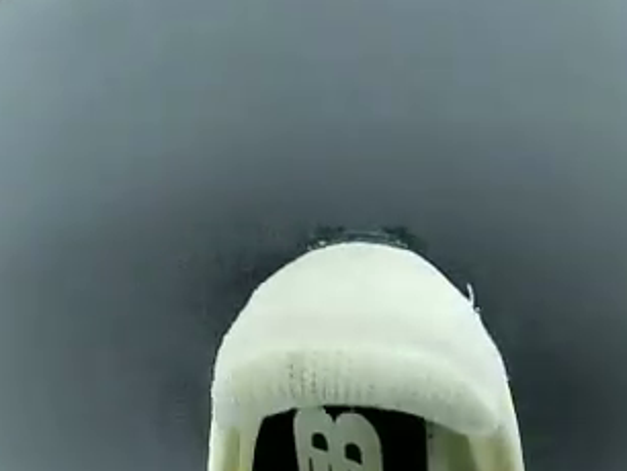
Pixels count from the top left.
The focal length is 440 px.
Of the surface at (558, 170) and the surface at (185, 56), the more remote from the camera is the surface at (185, 56).
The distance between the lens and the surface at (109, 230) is 18.9 centimetres.
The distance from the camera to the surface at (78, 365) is 17.7 centimetres.
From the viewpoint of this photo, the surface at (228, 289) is 17.6 centimetres away.
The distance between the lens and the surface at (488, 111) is 18.4 centimetres.
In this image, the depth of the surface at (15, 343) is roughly 18.3 centimetres.
